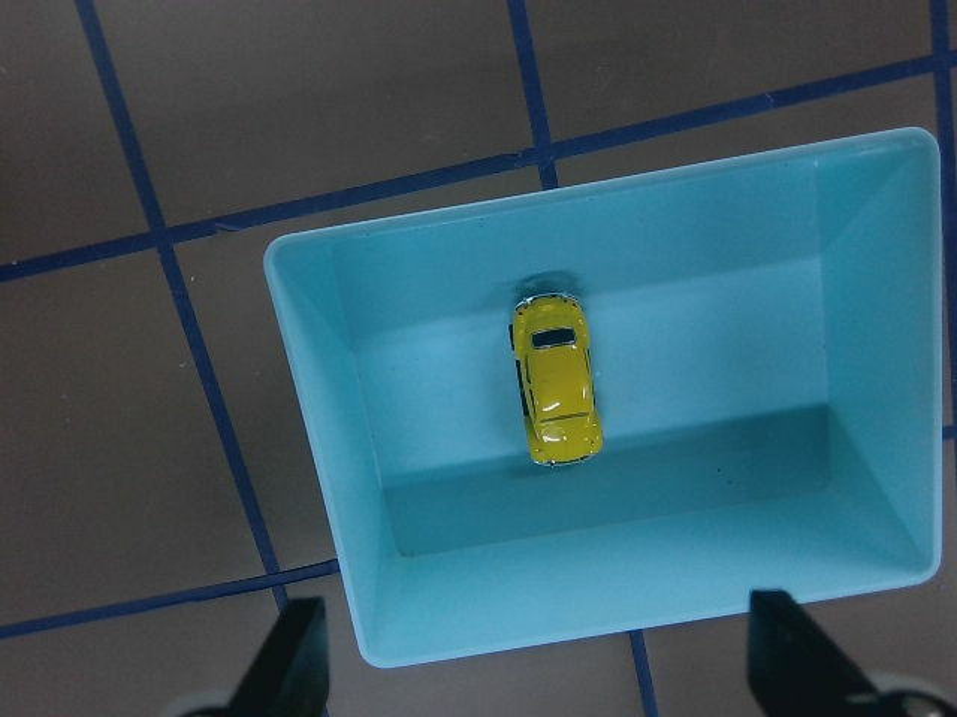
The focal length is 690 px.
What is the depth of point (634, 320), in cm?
44.0
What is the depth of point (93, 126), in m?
0.412
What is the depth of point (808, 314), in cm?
44.0
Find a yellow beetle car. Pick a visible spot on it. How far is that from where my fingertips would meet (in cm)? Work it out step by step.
Where the fingertips would meet: pixel (534, 613), depth ≈ 16.0 cm
Yellow beetle car: pixel (549, 327), depth ≈ 41.4 cm
Forward = object depth − fingertip depth = 41.4 − 16.0 = 25.4 cm
Right of the fingertips ≈ 2.6 cm
Down from the fingertips ≈ -7.6 cm
Straight-line distance = √(forward² + right² + down²) = √(25.4² + 2.6² + (-7.6)²) = 26.6 cm
